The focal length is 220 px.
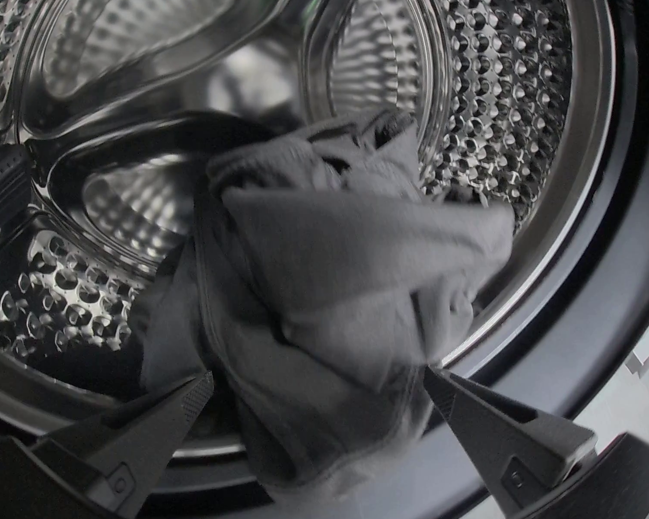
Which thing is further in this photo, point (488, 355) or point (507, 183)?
point (507, 183)

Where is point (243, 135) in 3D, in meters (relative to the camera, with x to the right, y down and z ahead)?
(-0.072, -0.112, 0.177)

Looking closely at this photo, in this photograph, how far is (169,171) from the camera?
0.178m

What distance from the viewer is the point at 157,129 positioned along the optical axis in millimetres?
151

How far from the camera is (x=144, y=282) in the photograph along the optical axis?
0.228 m

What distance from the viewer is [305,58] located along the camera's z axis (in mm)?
155

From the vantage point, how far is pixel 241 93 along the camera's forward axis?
0.520ft

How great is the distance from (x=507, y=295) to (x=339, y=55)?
9.91 inches

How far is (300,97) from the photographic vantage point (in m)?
0.175

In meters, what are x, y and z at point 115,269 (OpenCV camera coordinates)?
(-0.239, 0.011, 0.195)

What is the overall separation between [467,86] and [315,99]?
0.207 meters

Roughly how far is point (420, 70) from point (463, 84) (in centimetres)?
6.8

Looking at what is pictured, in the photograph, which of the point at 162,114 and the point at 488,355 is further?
the point at 162,114

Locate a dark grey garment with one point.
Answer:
(331, 277)

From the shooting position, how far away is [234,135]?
0.574ft

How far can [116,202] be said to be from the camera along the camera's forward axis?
0.170 m

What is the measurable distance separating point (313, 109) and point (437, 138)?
0.667ft

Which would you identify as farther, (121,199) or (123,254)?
(123,254)

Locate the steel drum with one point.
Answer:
(115, 60)
